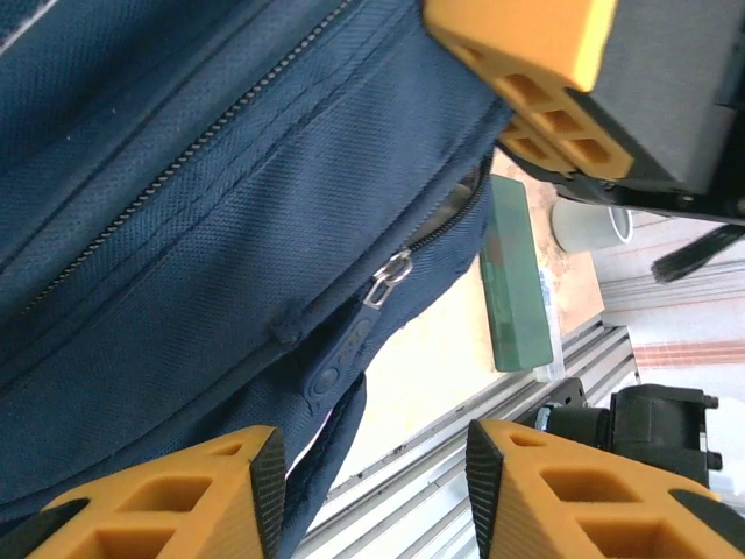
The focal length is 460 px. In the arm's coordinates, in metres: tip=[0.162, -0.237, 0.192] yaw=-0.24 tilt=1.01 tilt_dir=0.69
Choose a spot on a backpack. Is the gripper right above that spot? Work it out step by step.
Backpack: pixel (226, 169)
Where the gripper would land: (120, 428)
Error right in the image ≈ -0.035 m, after correcting for the viewing angle (in raw pixels, the point is right of the landing spot)
Error up in the image ≈ 0.052 m
Image right, in the arm's axes = (cos(yaw), sin(yaw)) = (cos(-0.24), sin(-0.24)) = (0.971, -0.238)
Image up, in the arm's axes = (-sin(yaw), cos(yaw)) = (0.238, 0.971)
Move = error right × image right + error up × image up = -0.035 × (0.971, -0.238) + 0.052 × (0.238, 0.971) = (-0.022, 0.059) m
Target = tip + move = (0.162, -0.237) + (-0.022, 0.059) = (0.140, -0.178) m
Length of the move = √((-0.022)² + 0.059²) = 0.063 m
Lined up (within 0.02 m)? 0.063 ≥ 0.02, so no
